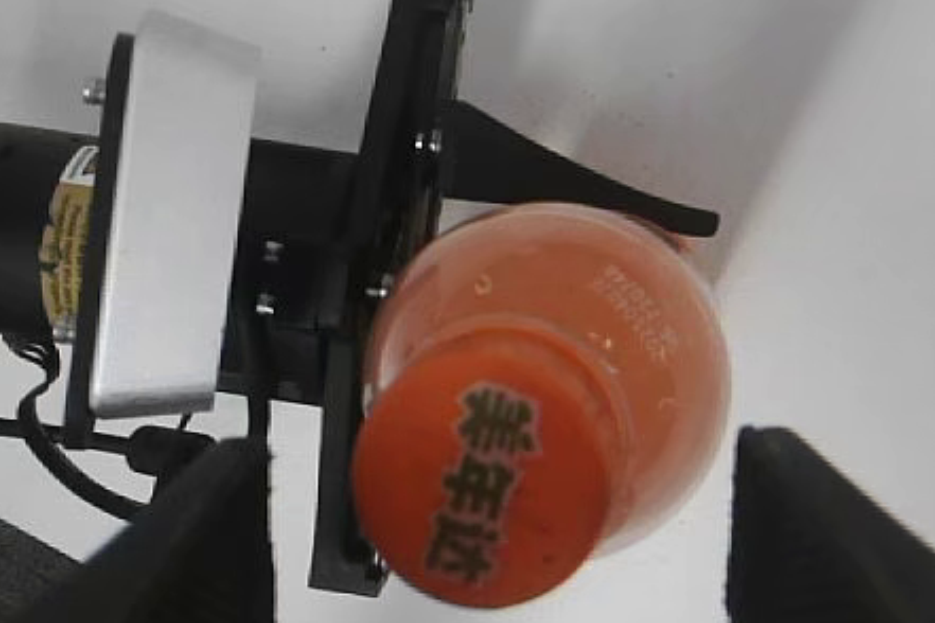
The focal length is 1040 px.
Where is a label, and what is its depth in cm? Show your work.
Position in the image: (73, 196)
Edges: (51, 328), (77, 151)
Size in the image = √((77 - 51)² + (328 - 151)²) = 179 px
Real size ≈ 4.4 cm
Distance from the camera = focal length · real size / size in the image = 1040 · 4.4 / 179 = 25.6 cm
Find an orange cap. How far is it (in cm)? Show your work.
Position in the image: (482, 479)
Edges: (459, 343), (503, 604)
Size in the image = √((503 - 459)² + (604 - 343)²) = 265 px
Real size ≈ 2.9 cm
Distance from the camera = focal length · real size / size in the image = 1040 · 2.9 / 265 = 11.4 cm
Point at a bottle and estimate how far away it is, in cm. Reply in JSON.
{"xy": [548, 374], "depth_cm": 11.5}
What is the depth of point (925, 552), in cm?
9.1
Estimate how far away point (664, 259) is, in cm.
17.0
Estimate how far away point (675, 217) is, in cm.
26.1
